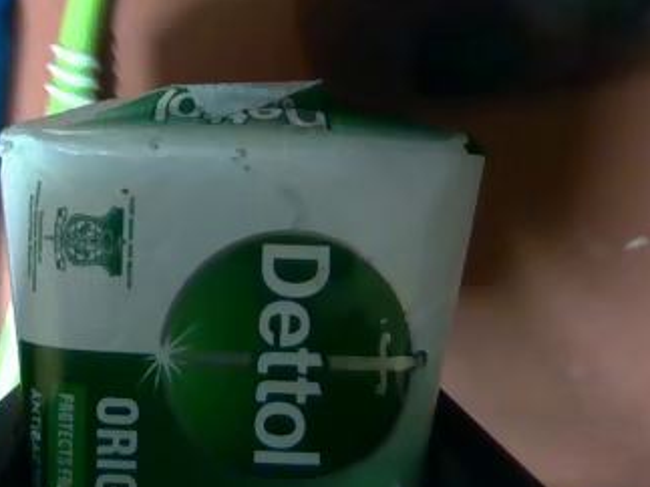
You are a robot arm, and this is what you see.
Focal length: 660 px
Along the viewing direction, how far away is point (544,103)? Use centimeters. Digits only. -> 12.0
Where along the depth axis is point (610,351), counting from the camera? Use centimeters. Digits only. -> 12.9
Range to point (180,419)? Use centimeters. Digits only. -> 7.0
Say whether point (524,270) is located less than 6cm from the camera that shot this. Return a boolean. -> false
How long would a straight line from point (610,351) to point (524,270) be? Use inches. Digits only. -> 0.9
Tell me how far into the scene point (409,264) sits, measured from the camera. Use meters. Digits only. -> 0.072
